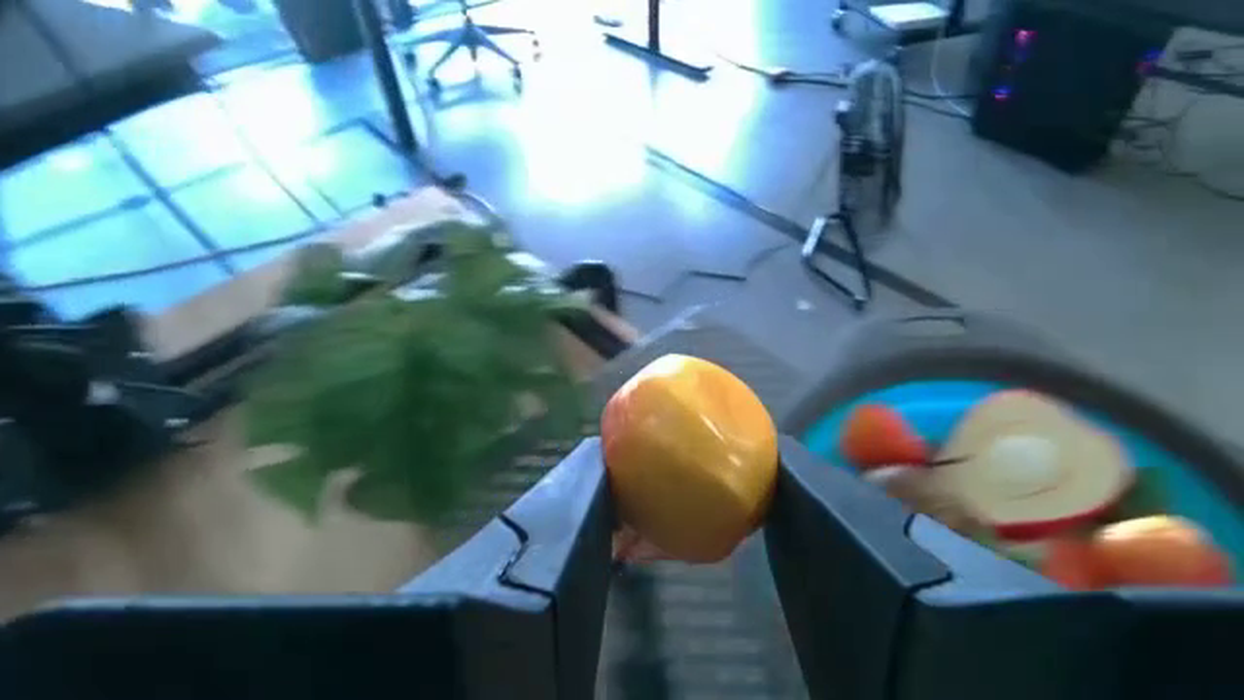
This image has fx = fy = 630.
| the orange fruit at pixel (689, 434) grip opening | 0.028 m |
